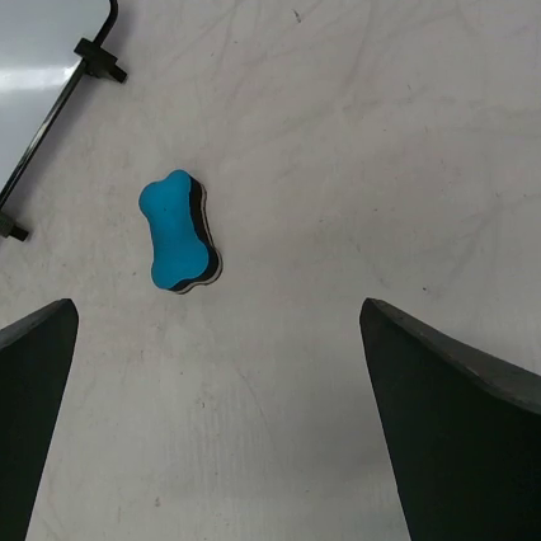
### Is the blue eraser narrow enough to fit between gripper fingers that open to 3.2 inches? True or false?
true

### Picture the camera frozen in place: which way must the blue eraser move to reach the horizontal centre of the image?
right

